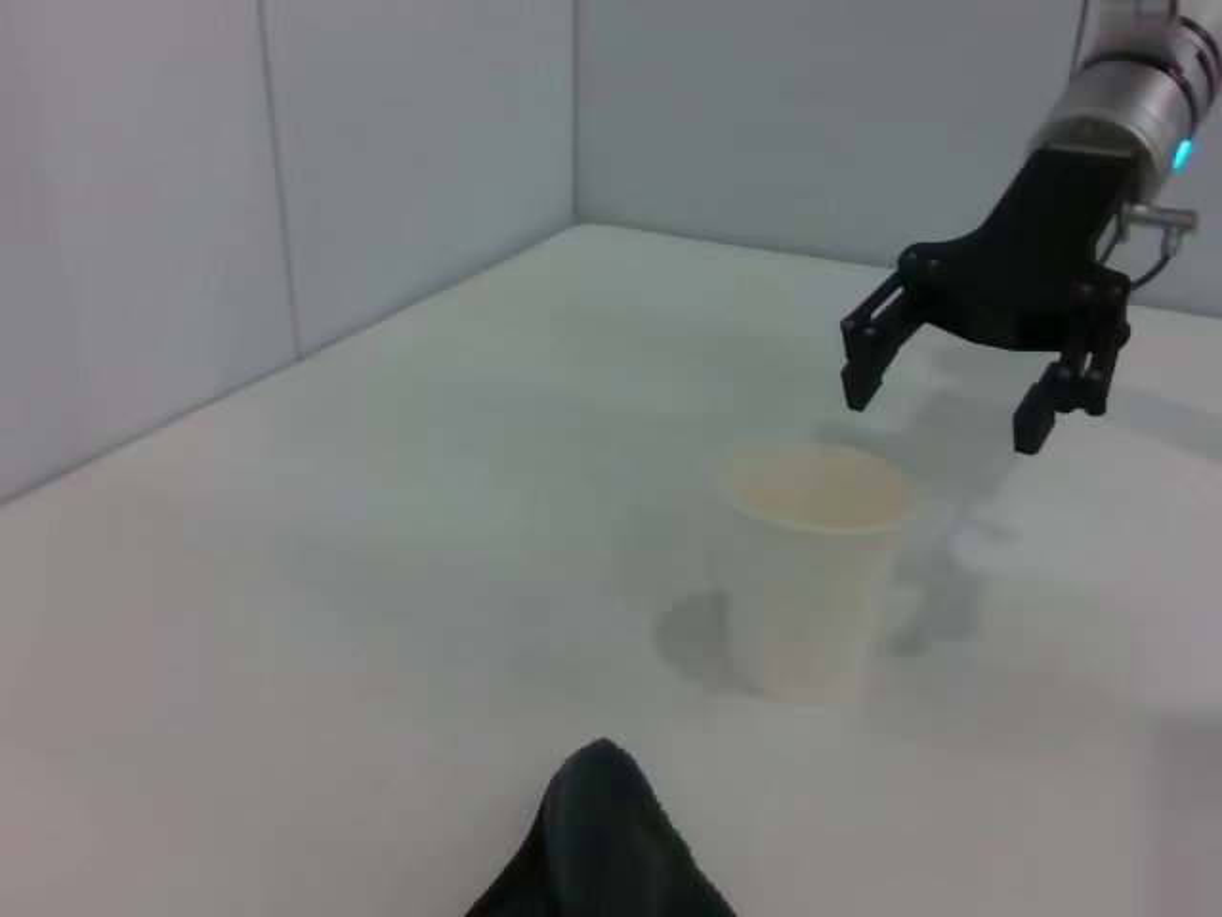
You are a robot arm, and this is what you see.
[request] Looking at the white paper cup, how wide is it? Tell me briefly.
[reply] The white paper cup has a width of 6.2 cm.
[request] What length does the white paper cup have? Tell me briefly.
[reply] The longest side of the white paper cup is approximately 9.7 cm.
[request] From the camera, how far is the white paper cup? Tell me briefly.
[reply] Relative to the camera, the white paper cup sits at a depth of 41.7 cm.
